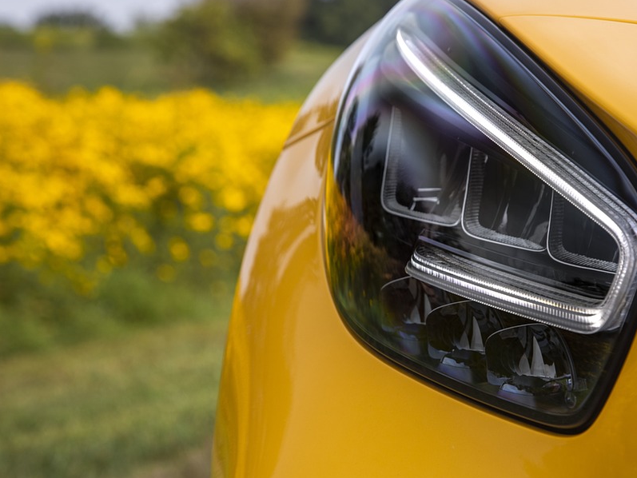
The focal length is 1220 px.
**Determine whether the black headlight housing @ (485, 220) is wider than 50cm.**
No.

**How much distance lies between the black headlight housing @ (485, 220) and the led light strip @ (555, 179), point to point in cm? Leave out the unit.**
8.1

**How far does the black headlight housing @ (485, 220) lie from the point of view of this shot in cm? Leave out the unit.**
113.3

